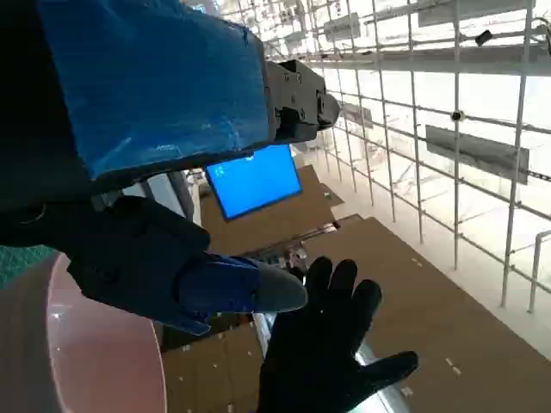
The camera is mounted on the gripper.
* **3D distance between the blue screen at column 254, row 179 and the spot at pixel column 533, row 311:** 2.77 metres
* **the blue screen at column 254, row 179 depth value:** 1.36 metres
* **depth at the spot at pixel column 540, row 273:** 2.75 metres
